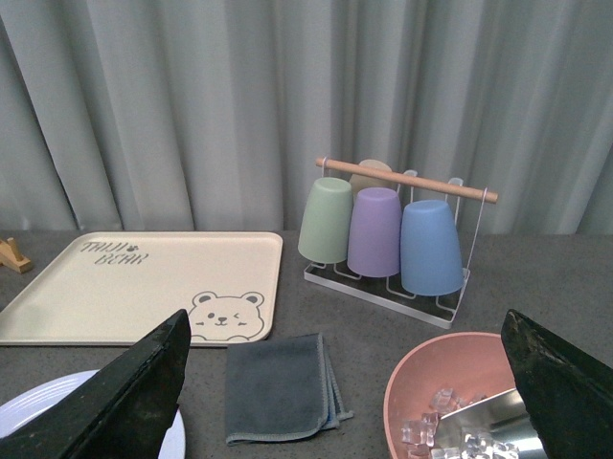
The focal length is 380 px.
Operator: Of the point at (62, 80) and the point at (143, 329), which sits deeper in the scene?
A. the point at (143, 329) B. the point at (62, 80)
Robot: B.
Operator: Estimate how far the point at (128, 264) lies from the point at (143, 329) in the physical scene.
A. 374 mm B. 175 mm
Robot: B.
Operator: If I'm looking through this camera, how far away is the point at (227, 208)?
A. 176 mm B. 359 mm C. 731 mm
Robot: C.
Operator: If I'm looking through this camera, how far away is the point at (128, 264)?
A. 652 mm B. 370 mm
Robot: A.
